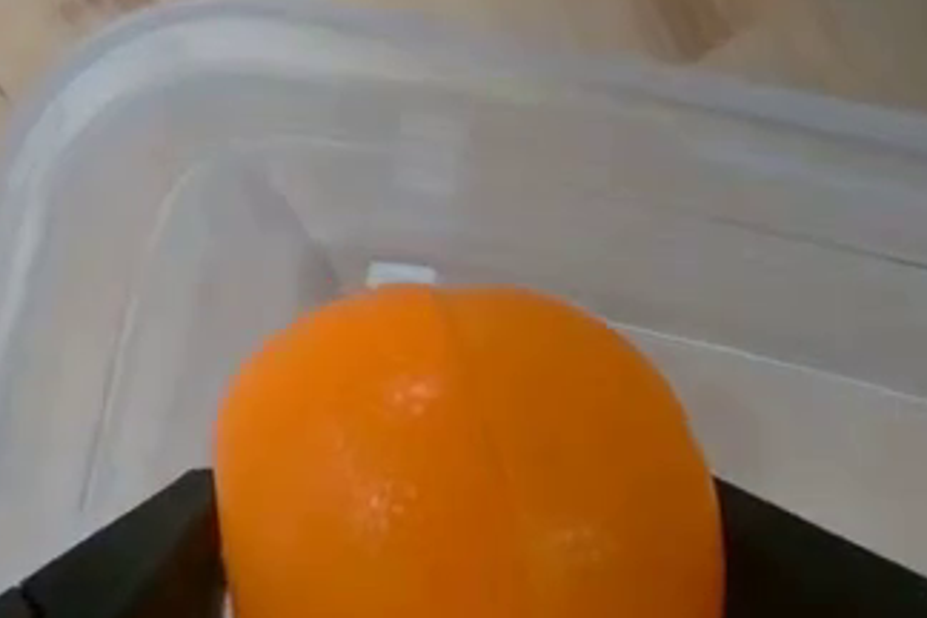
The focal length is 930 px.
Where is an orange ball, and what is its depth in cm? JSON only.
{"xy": [470, 516], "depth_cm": 7.8}
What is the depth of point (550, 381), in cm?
8.5
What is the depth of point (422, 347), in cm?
8.5
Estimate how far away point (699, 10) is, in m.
0.164
